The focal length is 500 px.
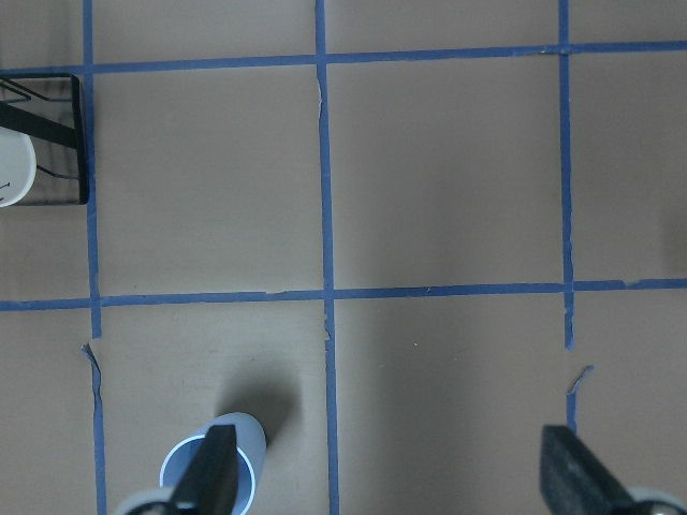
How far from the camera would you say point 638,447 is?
1.632 feet

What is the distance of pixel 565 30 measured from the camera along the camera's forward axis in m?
0.498

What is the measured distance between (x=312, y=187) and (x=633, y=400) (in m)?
0.388

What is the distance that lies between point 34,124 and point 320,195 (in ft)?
0.854

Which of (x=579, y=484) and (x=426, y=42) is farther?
(x=426, y=42)

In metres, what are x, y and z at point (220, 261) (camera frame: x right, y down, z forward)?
(-0.131, 0.005, 0.509)

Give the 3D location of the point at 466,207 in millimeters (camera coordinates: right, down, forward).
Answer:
(119, -49, 501)

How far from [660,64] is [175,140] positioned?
49.6cm

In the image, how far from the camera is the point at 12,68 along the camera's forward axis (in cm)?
51.3

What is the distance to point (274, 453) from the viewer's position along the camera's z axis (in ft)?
1.668

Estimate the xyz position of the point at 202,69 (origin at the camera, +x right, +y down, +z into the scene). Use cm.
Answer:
(-14.9, -19.2, 50.8)

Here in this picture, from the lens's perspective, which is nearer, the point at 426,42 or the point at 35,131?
the point at 35,131

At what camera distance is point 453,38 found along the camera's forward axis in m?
0.501

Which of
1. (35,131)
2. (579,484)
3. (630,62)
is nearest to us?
(579,484)

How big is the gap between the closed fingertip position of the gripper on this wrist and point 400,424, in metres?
0.364

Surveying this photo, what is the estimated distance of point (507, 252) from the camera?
1.642 ft

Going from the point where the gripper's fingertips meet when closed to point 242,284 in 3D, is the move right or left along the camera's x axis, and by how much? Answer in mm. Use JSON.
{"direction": "left", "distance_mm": 121}

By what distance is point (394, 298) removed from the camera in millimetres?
504

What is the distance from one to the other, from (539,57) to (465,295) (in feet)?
0.824

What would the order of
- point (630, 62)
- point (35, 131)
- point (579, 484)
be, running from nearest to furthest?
1. point (579, 484)
2. point (35, 131)
3. point (630, 62)

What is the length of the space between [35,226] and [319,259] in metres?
0.296

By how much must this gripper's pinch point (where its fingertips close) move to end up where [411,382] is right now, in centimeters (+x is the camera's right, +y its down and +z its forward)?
(5.2, 7.0, 34.4)

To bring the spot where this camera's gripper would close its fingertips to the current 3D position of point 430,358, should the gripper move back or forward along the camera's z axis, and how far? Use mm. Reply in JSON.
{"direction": "forward", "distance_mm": 343}

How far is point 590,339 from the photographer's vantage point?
1.635ft

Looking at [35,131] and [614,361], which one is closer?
[35,131]

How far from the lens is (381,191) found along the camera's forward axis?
1.653 ft

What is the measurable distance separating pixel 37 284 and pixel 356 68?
0.398m
